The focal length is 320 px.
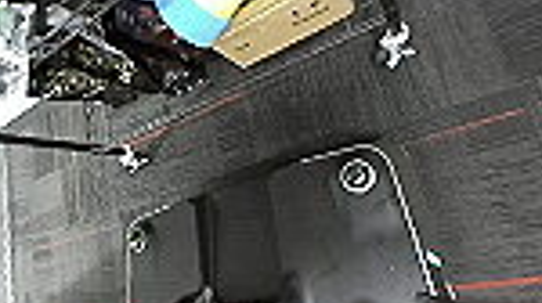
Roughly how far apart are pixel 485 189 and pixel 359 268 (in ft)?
1.270

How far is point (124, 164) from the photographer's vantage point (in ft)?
3.503

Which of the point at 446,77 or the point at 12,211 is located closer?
the point at 446,77

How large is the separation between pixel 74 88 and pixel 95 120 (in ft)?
1.949

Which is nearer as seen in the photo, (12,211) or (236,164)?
(236,164)

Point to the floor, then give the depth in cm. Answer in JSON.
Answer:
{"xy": [511, 81], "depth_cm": 67.7}

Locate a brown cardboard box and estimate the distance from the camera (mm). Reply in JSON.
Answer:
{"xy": [294, 12], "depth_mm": 585}

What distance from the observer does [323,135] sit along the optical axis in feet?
2.808

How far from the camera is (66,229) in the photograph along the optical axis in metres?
1.320

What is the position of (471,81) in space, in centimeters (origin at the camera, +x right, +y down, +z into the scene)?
(44.4, -15.6, 71.0)

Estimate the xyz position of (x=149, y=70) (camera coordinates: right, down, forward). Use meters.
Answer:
(-0.274, -0.184, 0.706)

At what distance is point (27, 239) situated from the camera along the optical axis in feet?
4.743

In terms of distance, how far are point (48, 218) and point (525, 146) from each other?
171.7cm

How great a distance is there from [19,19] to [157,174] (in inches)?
28.64

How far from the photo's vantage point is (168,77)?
741mm

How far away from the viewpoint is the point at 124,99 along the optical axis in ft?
2.858

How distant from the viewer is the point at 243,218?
668mm

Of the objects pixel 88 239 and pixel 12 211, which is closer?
pixel 88 239

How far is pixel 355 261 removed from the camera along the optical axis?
502 millimetres
